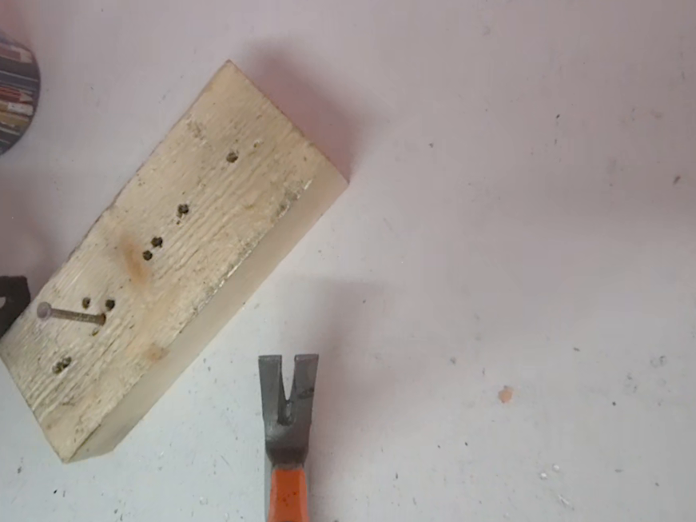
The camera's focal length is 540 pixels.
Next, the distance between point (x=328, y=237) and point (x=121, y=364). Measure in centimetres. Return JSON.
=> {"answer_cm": 12.5}
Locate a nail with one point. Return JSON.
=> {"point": [73, 317]}
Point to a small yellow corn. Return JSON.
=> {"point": null}
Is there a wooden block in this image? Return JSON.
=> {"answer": true}
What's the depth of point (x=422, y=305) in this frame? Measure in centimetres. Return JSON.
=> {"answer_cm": 27.4}
